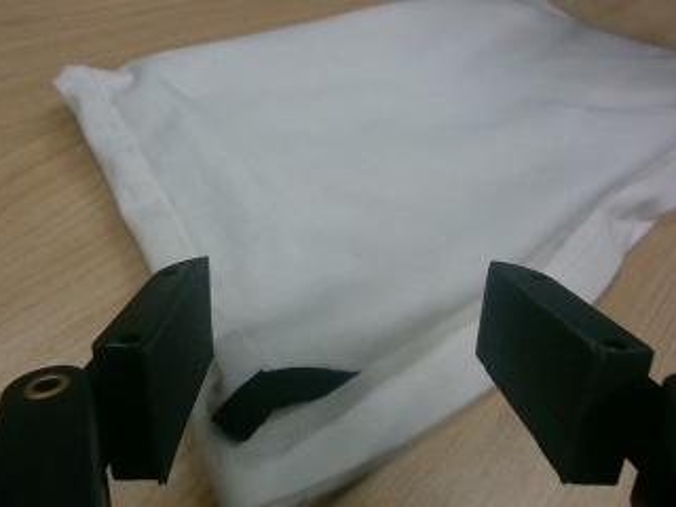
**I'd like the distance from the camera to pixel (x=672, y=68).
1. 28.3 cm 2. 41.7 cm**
1

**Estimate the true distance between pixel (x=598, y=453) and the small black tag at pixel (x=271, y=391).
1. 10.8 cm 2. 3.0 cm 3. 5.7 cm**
3

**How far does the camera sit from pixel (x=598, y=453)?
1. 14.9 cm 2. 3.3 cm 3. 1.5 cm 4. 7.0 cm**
4

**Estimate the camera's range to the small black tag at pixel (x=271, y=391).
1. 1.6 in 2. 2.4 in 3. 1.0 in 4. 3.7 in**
4

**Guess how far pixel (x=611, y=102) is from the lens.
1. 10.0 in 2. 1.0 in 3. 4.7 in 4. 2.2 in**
1

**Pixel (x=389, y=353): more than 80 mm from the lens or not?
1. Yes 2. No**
1

